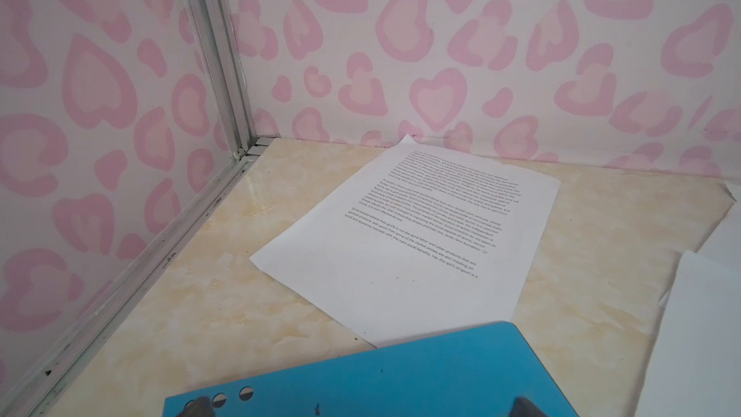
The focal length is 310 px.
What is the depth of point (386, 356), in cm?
20.2
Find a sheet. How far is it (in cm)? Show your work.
Position in the image: (407, 254)
Edges: (314, 207), (523, 283)
Apparent size = √((523 − 314)² + (283 − 207)²) = 222 px
True size ≈ 21.1 cm
Depth = focal length × true size / apparent size = 310 × 21.1 / 222 = 29.5 cm
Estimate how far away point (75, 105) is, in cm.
26.6
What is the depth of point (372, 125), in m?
0.450
